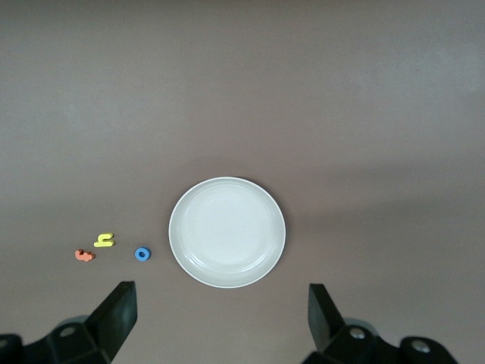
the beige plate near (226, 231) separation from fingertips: 35.7 centimetres.
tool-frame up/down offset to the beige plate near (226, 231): 6.7 centimetres down.
